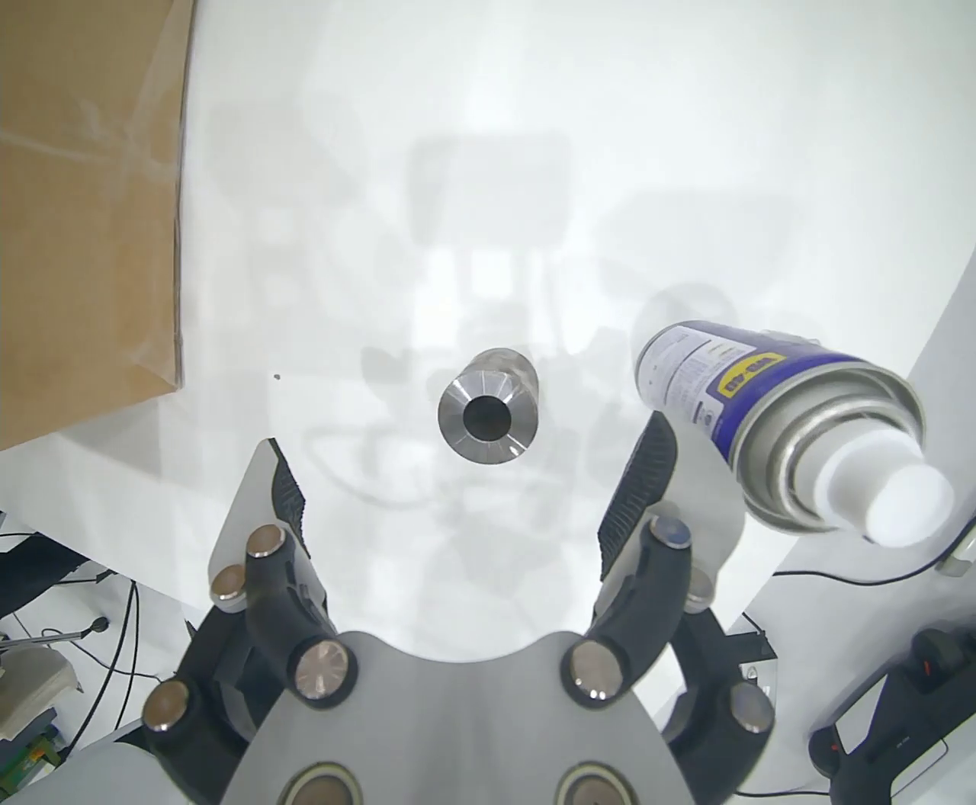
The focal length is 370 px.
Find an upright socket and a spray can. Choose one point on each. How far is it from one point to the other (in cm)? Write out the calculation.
Upright socket: at (489, 414), depth ≈ 14.2 cm
Spray can: at (762, 412), depth ≈ 8.3 cm
Offset across the image ≈ 6.2 cm
Depth offset = 14.2 - 8.3 = 5.9 cm
Distance = √(offset across the image² + depth offset²) = √(6.2² + 5.9²) = 8.6 cm
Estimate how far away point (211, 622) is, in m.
0.079
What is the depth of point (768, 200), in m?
0.136
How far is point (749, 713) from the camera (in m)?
0.064
